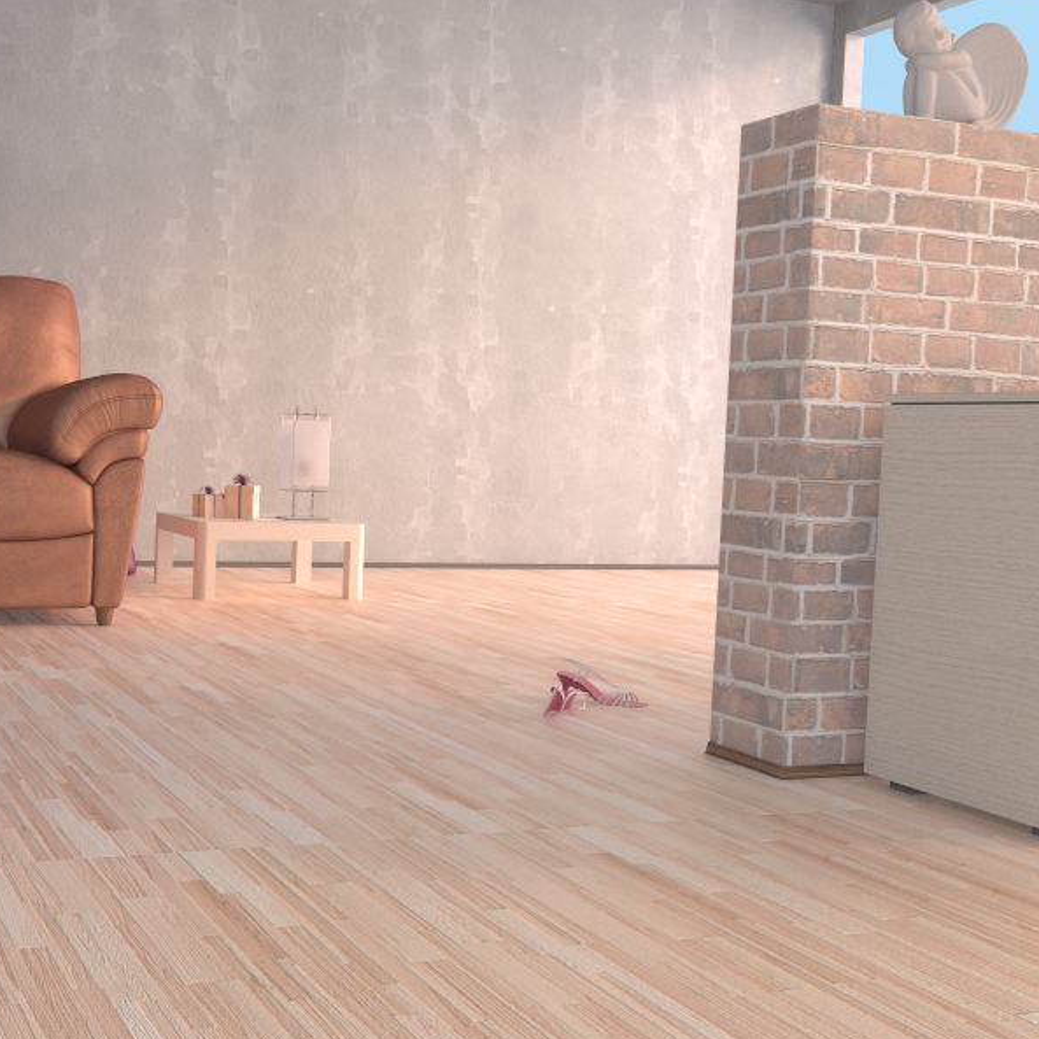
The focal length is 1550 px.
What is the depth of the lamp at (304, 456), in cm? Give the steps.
Opposite edges: (298, 414), (295, 511)
True size ~ 31.8 cm
Size in the image = sqrt((298 - 295)**2 + (511 - 414)**2) = 97 px
Distance = focal length * true size / size in the image = 1550 * 31.8 / 97 = 508.1 cm
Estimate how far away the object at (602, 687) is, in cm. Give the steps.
Opposite edges: (561, 669), (645, 707)
True size ~ 18.6 cm
Size in the image = sqrt((645 - 561)**2 + (707 - 669)**2) = 92 px
Distance = focal length * true size / size in the image = 1550 * 18.6 / 92 = 313.4 cm
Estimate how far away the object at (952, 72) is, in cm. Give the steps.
Opposite edges: (899, 50), (1024, 50)
True size ~ 21.1 cm
Size in the image = 1024 - 899 = 125 px
Distance = focal length * true size / size in the image = 1550 * 21.1 / 125 = 261.6 cm
